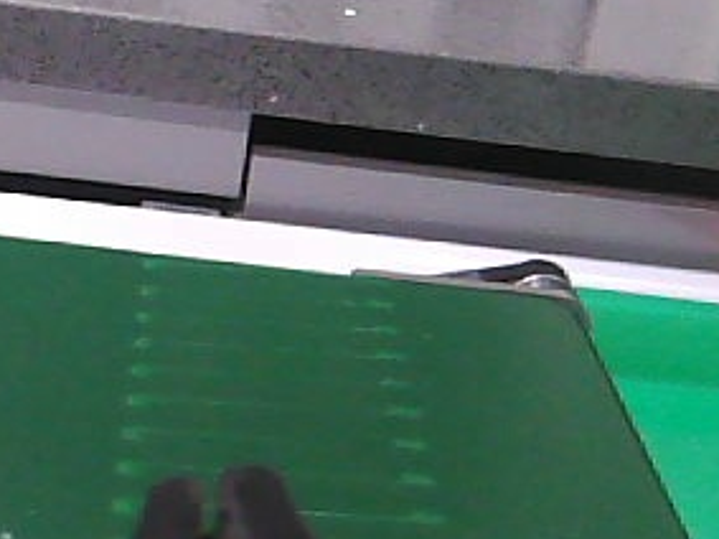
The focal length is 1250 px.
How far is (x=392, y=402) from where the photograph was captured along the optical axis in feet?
1.162

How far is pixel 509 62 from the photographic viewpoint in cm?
57.7

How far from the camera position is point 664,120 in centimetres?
59.2

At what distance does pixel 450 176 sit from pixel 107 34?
0.179 m

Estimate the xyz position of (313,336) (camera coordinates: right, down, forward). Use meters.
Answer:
(-0.014, 0.020, 0.379)

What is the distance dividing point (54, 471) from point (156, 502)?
0.204 m

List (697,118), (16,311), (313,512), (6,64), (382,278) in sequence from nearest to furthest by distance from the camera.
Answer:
(313,512) → (16,311) → (382,278) → (6,64) → (697,118)

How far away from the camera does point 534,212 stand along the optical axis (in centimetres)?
62.5

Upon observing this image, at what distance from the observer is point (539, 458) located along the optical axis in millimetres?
343

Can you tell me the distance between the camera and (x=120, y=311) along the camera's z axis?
1.214 ft

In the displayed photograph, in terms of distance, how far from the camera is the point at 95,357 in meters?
0.347

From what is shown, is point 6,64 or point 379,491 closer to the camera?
point 379,491

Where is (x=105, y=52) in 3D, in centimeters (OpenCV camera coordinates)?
(-11.4, -9.8, 55.4)

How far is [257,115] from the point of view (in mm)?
594

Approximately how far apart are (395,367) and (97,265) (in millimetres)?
100

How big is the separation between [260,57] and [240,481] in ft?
1.529

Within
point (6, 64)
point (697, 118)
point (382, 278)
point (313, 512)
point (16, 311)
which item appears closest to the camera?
point (313, 512)

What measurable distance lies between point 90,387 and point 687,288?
14.33 inches

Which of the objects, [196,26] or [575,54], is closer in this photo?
[196,26]

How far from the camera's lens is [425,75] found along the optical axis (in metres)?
0.572

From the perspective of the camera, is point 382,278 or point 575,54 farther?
point 575,54

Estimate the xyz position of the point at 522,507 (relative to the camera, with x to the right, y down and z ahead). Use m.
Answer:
(0.040, 0.059, 0.322)
